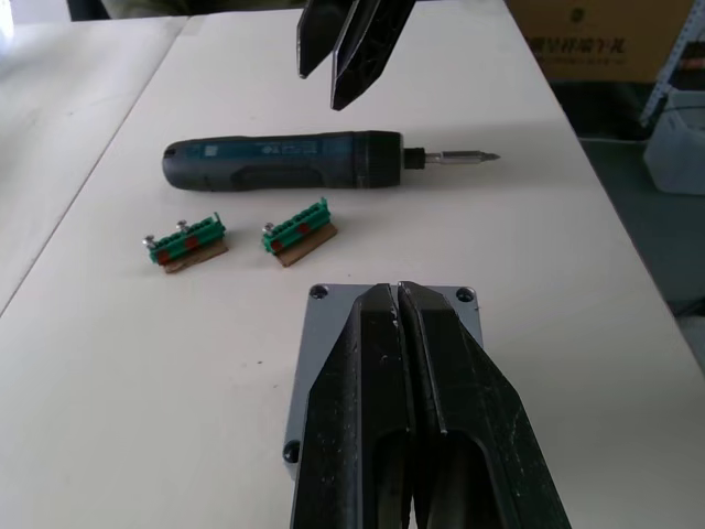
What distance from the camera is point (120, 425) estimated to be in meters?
0.213

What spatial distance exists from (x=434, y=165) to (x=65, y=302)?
267 mm

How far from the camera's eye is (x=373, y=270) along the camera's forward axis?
0.267 meters

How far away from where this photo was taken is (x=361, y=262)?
27.1 cm

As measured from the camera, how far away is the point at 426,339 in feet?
0.228

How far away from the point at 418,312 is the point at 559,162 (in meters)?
0.296

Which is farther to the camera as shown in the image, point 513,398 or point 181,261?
point 181,261

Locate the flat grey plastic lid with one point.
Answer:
(336,320)

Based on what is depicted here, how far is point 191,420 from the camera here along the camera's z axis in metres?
0.212

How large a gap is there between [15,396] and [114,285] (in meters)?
0.078

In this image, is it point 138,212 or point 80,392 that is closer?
point 80,392

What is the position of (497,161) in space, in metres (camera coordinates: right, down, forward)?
(0.108, -0.077, 0.326)

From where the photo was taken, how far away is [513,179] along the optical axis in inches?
12.31

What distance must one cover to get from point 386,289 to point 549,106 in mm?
357

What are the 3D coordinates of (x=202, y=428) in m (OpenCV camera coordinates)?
(-0.074, 0.080, 0.209)

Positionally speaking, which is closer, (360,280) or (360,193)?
(360,280)

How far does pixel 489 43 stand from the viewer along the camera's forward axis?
0.455 m

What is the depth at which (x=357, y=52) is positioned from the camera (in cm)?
19.8
